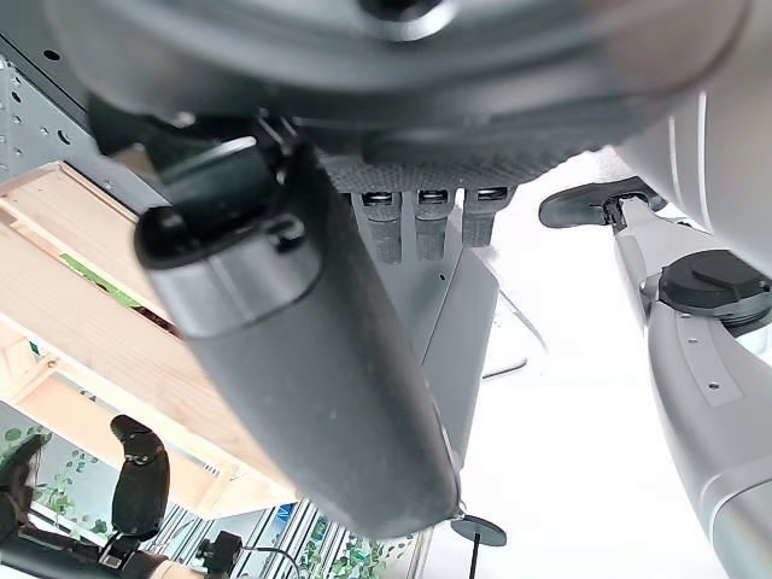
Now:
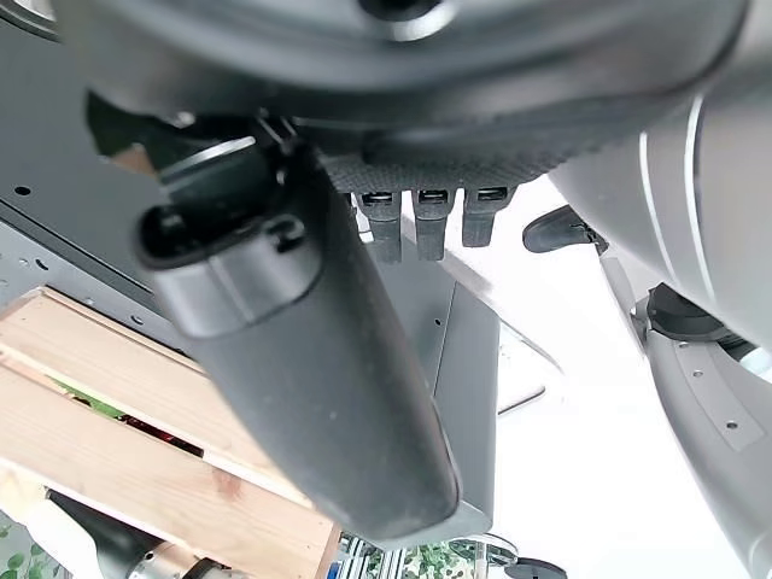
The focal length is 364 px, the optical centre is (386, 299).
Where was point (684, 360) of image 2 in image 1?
[683, 328]
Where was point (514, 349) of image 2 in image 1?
[506, 319]
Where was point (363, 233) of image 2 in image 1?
hidden
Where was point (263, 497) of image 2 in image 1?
hidden
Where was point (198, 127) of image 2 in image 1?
on the gripper
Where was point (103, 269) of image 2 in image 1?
hidden
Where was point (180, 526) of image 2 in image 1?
[181, 412]
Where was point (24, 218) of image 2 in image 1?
[52, 86]
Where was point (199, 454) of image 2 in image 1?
hidden
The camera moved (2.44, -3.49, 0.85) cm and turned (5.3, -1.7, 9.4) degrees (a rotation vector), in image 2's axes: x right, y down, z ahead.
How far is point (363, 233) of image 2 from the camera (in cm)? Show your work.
Match in image 1: hidden, so can't triangulate
Estimated depth ≈ 21.6 cm
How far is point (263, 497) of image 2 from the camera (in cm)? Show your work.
Match in image 1: hidden, so can't triangulate
Estimated depth ≈ 34.9 cm
